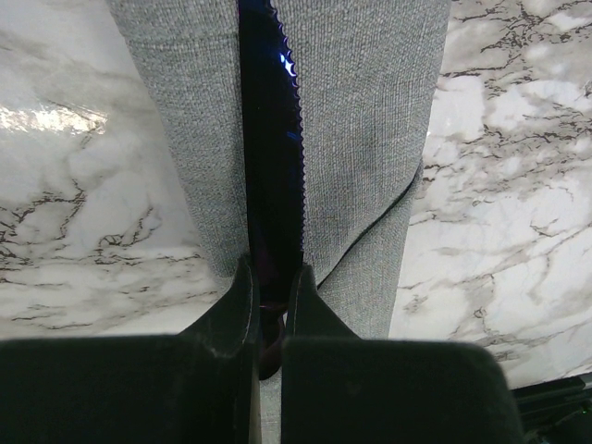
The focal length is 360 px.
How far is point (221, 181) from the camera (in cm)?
12.4
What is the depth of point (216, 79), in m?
0.104
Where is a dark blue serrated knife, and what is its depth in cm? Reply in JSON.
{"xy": [272, 129], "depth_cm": 11.0}
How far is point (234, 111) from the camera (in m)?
0.111
